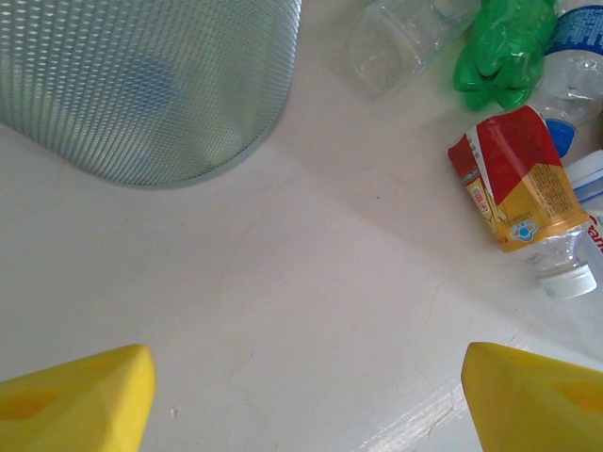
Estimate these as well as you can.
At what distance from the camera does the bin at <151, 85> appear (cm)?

16.1 cm

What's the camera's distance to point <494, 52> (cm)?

27.1 cm

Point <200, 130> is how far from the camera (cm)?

21.9 cm

